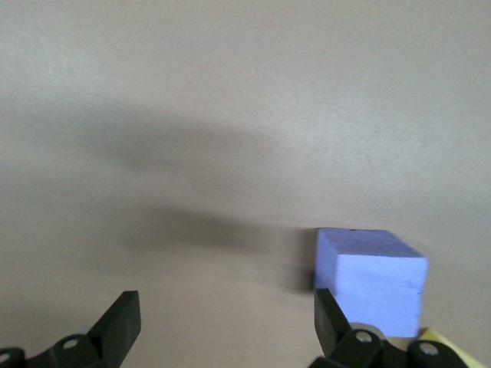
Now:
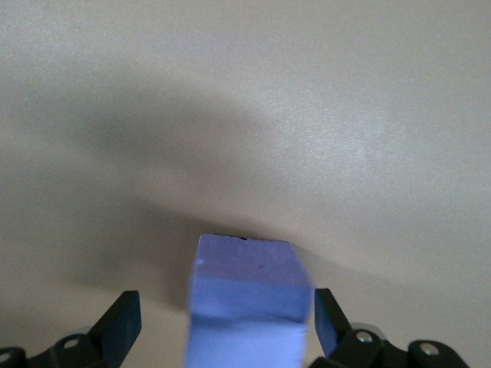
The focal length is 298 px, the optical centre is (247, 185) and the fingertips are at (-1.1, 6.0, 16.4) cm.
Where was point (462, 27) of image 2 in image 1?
out of view
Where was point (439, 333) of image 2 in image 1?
out of view
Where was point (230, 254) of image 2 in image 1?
[352, 240]
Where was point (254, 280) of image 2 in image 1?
[383, 254]
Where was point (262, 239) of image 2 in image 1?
[366, 229]
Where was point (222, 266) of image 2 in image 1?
[354, 247]
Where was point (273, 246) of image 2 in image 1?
[377, 234]
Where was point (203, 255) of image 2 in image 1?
[334, 241]
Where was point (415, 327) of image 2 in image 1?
out of view
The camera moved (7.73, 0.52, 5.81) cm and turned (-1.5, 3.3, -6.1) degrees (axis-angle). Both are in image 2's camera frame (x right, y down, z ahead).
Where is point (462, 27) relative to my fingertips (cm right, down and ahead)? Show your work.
Match in image 1: out of view, so can't triangulate
Estimated depth ≈ 17.0 cm
Right of the camera ≈ 12.4 cm
Down from the camera ≈ -9.1 cm
From the fingertips = (right, down, depth) − fingertips = (12.4, -9.1, 17.0) − (-1.1, 6.0, 16.4) = (13.5, -15.1, 0.6) cm
Would closing now pinch that exact spot? no
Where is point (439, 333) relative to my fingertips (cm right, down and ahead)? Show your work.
Match in image 1: out of view, so can't triangulate
Estimated depth ≈ 20.9 cm
Right of the camera ≈ 13.7 cm
Down from the camera ≈ 10.5 cm
From the fingertips = (right, down, depth) − fingertips = (13.7, 10.5, 20.9) − (-1.1, 6.0, 16.4) = (14.8, 4.5, 4.5) cm
Would closing now pinch that exact spot? no
